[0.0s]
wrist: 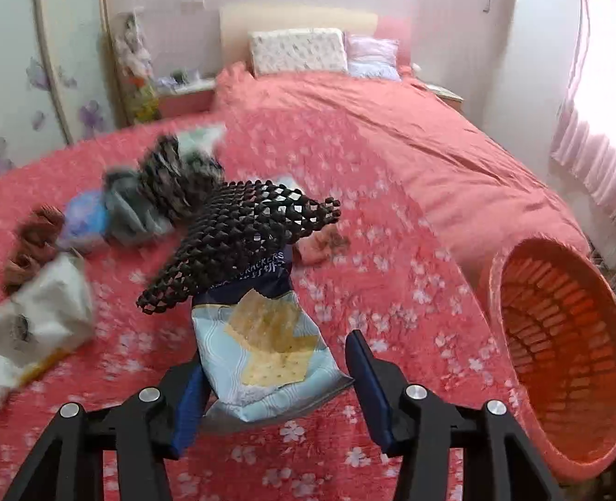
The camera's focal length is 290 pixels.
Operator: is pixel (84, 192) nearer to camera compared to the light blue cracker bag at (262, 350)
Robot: No
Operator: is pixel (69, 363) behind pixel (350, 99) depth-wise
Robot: No
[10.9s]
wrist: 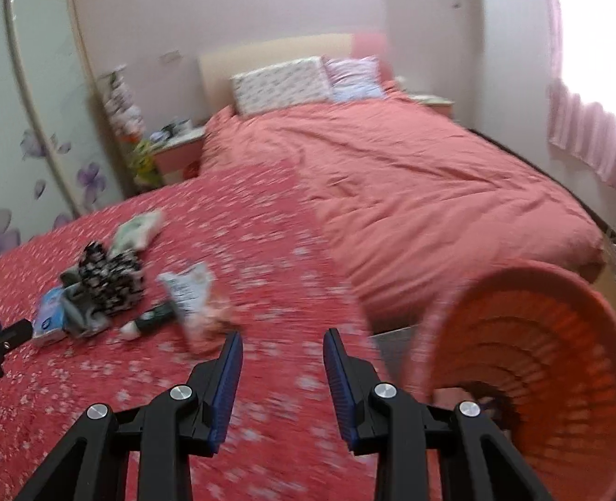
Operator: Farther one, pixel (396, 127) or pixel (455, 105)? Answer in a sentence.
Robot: Seen from the camera, of pixel (396, 127) and pixel (455, 105) the further one is pixel (455, 105).
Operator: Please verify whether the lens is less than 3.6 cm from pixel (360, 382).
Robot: No
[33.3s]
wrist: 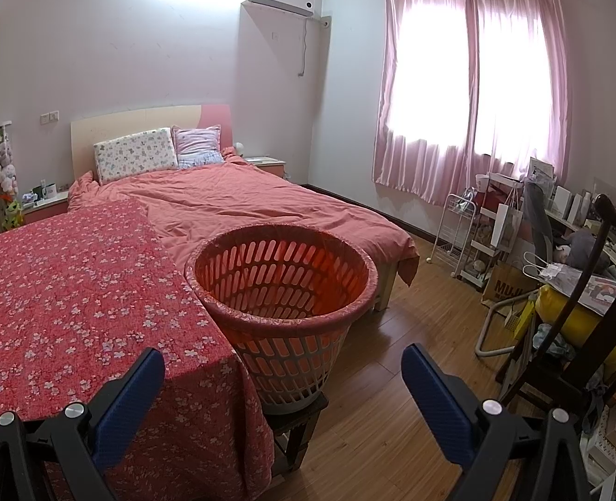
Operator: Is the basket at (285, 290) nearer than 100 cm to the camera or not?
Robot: Yes
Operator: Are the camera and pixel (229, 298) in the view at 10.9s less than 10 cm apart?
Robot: No
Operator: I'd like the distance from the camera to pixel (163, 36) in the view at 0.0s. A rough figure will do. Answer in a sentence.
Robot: Judging by eye, pixel (163, 36) in the view at 0.0s is 146 cm from the camera.
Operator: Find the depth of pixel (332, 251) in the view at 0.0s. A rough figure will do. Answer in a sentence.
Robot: The distance from the camera to pixel (332, 251) in the view at 0.0s is 21 cm.
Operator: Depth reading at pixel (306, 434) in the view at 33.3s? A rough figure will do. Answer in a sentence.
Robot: The distance between the lens and pixel (306, 434) in the view at 33.3s is 56 cm.
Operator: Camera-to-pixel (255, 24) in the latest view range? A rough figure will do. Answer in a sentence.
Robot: Looking through the camera, pixel (255, 24) in the latest view is about 219 cm away.
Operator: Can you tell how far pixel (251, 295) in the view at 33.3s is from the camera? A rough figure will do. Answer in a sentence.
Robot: Pixel (251, 295) in the view at 33.3s appears at a camera distance of 54 cm.
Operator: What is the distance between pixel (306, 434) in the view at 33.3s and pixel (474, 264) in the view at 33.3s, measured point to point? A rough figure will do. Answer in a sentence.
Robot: The distance from pixel (306, 434) in the view at 33.3s to pixel (474, 264) in the view at 33.3s is 183 cm.
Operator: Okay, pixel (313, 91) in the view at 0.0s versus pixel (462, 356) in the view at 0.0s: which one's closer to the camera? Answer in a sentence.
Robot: When pixel (313, 91) in the view at 0.0s and pixel (462, 356) in the view at 0.0s are compared by distance to the camera, the closer is pixel (462, 356) in the view at 0.0s.
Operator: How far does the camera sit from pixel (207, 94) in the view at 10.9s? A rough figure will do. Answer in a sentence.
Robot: In camera coordinates, pixel (207, 94) in the view at 10.9s has a depth of 178 cm.
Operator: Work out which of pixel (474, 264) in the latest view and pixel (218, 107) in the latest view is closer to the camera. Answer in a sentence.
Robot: Depth-wise, of pixel (474, 264) in the latest view and pixel (218, 107) in the latest view, the nearer is pixel (474, 264) in the latest view.
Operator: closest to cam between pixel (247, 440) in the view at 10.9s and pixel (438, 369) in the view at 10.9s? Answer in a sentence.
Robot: Comparing pixel (247, 440) in the view at 10.9s and pixel (438, 369) in the view at 10.9s, the smaller distance from the camera belongs to pixel (247, 440) in the view at 10.9s.
